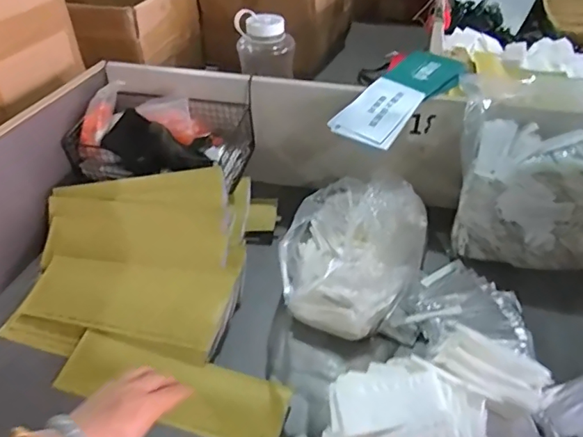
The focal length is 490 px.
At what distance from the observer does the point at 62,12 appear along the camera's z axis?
34.03 inches

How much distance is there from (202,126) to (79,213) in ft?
0.841

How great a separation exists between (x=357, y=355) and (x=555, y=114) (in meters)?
0.447

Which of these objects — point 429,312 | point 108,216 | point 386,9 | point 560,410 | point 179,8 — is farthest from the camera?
point 386,9

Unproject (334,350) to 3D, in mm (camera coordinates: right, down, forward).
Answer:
(57, 172, 645)

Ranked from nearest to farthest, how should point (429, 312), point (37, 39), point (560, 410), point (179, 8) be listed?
point (560, 410)
point (429, 312)
point (37, 39)
point (179, 8)

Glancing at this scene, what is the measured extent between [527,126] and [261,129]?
41.9 centimetres

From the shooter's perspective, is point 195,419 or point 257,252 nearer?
point 195,419

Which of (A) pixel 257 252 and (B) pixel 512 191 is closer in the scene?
(B) pixel 512 191

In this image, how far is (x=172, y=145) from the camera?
2.488 ft

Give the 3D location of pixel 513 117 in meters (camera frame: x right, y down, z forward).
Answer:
(0.323, -0.148, 0.719)

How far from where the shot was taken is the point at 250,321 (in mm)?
674

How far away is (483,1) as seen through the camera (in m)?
1.475

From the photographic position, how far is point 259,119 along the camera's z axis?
0.843 meters

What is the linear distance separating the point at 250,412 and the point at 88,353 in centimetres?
21.8

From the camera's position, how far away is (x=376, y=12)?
5.335 feet

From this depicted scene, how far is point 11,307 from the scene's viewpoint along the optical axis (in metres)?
0.689

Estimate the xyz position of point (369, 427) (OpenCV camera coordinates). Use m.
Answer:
(0.071, 0.189, 0.447)

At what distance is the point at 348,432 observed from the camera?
1.465 feet

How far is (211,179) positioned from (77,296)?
0.795ft

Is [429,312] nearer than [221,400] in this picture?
No

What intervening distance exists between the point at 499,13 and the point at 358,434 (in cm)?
139.3

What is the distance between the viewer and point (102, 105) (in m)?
0.788
